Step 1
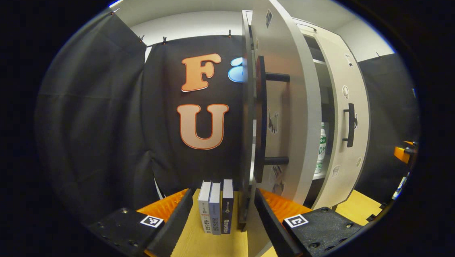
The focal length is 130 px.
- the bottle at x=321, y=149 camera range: 13.6 in
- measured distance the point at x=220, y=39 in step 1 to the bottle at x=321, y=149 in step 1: 38.6 in
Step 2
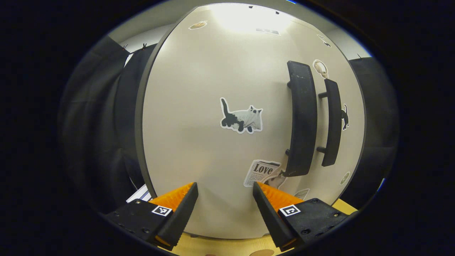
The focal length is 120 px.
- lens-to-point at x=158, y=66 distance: 5.3 in
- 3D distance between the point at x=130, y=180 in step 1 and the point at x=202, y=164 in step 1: 18.7 in
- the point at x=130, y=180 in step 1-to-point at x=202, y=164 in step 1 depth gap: 10.5 in
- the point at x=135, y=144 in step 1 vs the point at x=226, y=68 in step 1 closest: the point at x=135, y=144 in step 1
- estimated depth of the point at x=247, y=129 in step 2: 5.3 in
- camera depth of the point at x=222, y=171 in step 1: 30.6 in
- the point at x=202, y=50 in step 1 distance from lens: 28.9 in
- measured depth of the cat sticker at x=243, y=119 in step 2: 5.3 in
